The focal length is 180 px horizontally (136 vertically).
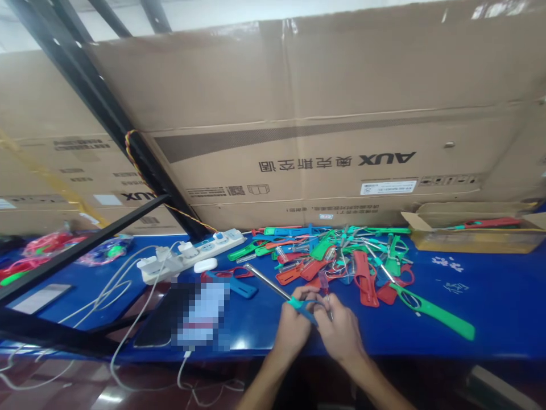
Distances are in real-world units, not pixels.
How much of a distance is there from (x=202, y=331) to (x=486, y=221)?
0.822 meters

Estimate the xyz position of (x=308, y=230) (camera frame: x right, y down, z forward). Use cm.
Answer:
(11.8, 11.0, 57.6)

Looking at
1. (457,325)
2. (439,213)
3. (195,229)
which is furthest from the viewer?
(195,229)

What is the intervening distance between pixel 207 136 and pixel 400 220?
652mm

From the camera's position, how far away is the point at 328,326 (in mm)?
283

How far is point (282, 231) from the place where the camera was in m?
0.590

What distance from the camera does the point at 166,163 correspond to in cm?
52.2

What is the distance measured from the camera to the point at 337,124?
37.9 cm

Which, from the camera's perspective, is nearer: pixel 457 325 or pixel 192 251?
pixel 457 325

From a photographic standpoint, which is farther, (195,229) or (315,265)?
(195,229)

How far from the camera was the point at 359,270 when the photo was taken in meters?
0.427

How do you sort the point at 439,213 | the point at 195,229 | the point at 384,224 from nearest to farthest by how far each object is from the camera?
the point at 439,213 → the point at 384,224 → the point at 195,229

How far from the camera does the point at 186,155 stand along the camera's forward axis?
19.54 inches

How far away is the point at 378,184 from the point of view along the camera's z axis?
46.7 centimetres

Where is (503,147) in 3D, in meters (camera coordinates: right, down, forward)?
(0.539, -0.178, 0.357)

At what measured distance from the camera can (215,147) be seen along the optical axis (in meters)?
0.466

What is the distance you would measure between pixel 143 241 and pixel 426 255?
91.9cm

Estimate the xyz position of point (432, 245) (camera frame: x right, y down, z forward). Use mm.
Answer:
(442, 147, 449)

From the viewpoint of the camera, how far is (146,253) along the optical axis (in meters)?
0.695

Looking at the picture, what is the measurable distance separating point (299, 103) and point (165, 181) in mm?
430

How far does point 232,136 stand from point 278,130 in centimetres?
10.8

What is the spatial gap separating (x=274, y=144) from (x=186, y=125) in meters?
0.202

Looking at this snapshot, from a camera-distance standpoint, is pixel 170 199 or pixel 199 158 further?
pixel 170 199
